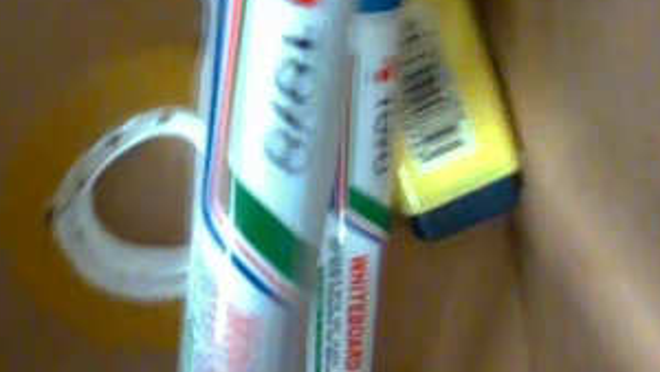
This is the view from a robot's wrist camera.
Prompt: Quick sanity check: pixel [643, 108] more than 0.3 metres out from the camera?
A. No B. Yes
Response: A

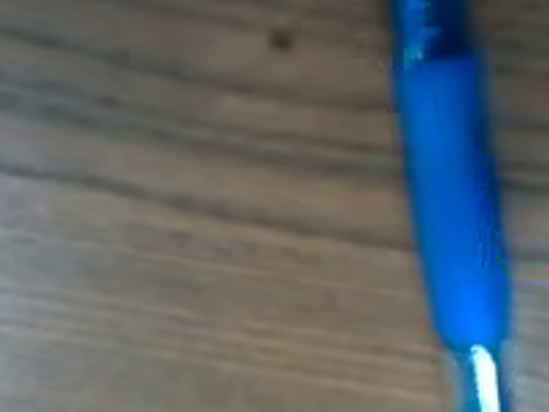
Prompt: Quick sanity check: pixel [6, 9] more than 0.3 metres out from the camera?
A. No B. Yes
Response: A

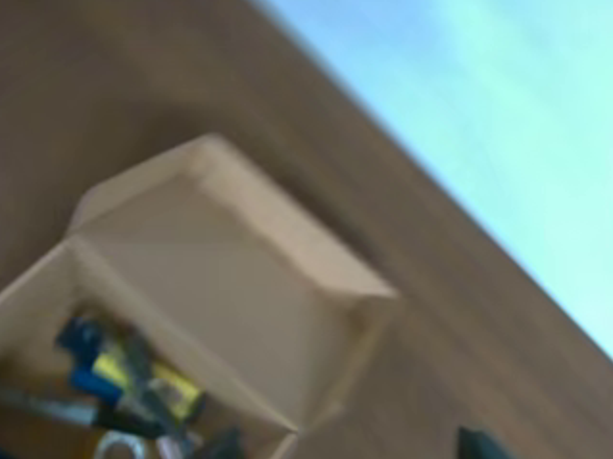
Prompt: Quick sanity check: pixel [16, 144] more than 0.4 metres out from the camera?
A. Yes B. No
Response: A

